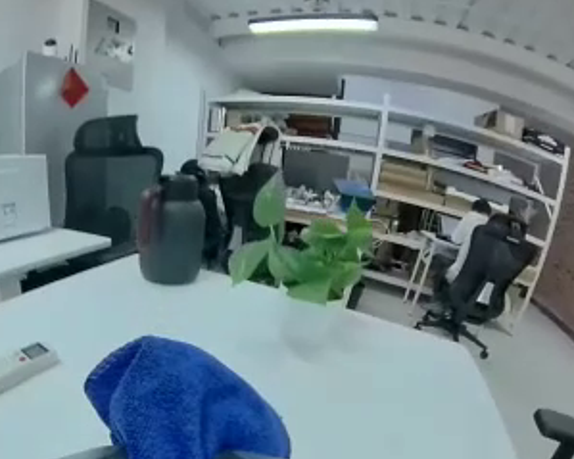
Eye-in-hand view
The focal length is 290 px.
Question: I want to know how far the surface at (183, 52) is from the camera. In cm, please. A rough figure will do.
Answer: 284 centimeters

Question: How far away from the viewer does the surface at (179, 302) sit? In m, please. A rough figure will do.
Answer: 0.48 meters

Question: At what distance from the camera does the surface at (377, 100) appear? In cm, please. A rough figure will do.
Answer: 476 centimeters

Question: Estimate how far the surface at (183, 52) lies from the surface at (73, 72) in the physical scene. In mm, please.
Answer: 2023 millimeters

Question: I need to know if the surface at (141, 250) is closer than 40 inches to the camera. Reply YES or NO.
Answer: YES

